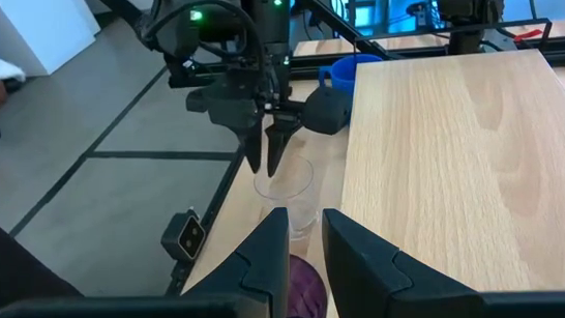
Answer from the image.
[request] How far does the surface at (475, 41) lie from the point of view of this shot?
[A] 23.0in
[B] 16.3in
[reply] [A]
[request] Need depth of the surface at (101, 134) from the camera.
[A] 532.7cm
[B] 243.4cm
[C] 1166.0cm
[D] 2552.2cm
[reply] [B]
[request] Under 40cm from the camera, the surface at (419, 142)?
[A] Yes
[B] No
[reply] [A]
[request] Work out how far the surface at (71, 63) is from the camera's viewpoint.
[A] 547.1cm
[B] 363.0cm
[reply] [B]
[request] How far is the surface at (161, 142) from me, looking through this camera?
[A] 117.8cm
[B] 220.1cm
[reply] [B]
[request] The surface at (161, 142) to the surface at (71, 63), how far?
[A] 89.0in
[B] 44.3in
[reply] [A]
